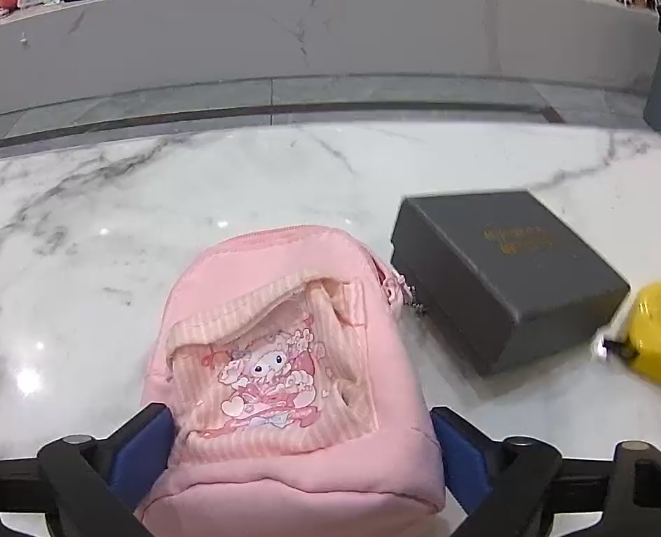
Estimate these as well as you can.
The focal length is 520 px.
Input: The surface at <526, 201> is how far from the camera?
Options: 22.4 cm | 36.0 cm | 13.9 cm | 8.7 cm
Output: 22.4 cm
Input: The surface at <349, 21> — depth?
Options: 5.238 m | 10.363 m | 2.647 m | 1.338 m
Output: 1.338 m
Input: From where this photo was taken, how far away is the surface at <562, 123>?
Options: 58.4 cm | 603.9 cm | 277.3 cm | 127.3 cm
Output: 127.3 cm
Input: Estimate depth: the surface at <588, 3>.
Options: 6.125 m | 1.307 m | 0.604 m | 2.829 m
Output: 1.307 m
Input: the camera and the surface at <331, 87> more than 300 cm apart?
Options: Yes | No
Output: No
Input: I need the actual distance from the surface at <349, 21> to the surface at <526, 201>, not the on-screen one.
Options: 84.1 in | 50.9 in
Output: 50.9 in
